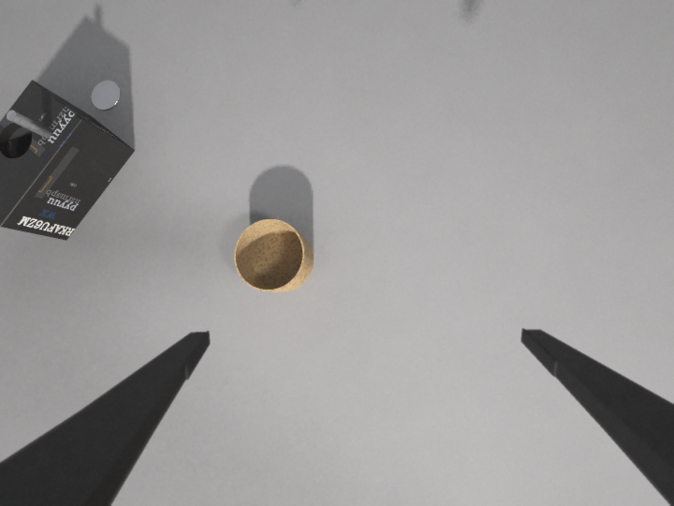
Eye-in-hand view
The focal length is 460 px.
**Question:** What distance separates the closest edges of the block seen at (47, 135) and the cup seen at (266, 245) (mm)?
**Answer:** 125 mm

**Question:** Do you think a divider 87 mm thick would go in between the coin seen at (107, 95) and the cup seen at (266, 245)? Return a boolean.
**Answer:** true

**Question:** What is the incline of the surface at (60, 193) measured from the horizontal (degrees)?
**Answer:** 90°

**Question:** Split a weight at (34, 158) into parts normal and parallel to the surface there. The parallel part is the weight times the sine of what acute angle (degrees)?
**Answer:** 0°

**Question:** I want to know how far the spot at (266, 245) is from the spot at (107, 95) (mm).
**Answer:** 182 mm

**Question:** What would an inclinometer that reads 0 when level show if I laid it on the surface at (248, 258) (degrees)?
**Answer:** 87°

